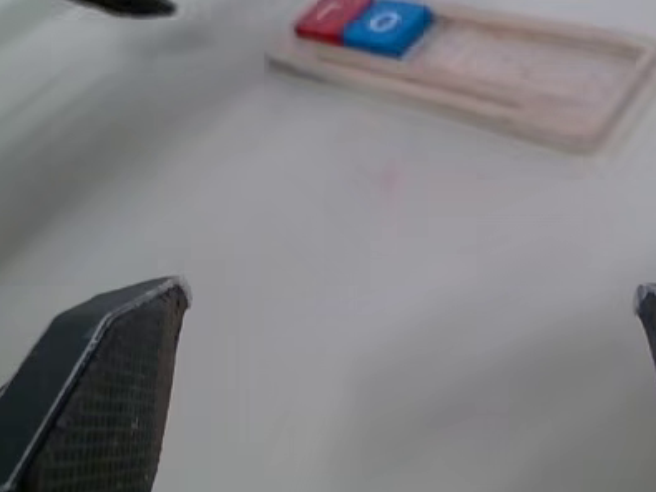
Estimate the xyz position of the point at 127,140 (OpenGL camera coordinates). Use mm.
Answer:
(-95, 50, -315)

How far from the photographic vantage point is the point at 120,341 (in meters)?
0.08

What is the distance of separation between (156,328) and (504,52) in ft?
0.72

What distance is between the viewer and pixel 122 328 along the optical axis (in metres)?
0.08

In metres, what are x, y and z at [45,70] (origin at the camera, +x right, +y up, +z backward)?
(-0.168, 0.105, -0.399)

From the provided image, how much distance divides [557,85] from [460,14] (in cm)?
6.6

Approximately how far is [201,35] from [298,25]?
6.3 cm

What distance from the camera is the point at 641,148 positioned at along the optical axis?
20.8 cm

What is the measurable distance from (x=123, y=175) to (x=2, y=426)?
0.816 ft

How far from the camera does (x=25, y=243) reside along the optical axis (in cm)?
29.5

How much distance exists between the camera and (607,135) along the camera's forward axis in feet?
0.71

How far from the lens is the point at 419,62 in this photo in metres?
0.28

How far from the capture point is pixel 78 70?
381 mm

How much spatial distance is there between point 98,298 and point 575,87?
0.20 meters

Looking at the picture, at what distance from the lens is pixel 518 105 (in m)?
0.24

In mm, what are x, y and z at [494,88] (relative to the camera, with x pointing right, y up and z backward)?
(65, 61, -253)

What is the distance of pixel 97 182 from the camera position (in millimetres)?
304
